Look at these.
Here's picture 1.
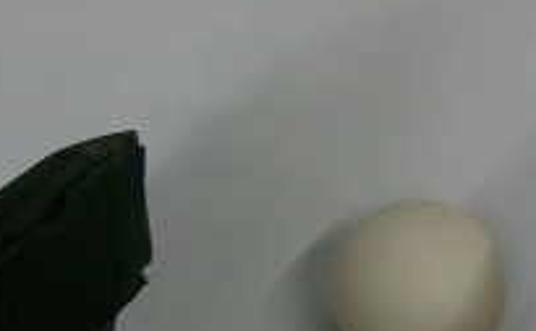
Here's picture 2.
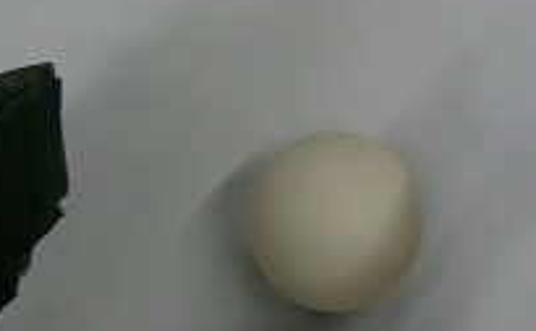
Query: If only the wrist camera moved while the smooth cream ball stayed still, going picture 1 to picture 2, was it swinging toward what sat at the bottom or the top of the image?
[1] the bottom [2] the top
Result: 1
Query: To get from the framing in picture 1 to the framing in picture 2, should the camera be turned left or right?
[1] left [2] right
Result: 2
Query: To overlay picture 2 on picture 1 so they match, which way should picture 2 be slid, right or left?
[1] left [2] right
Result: 2
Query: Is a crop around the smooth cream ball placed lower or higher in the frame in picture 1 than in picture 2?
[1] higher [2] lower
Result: 2
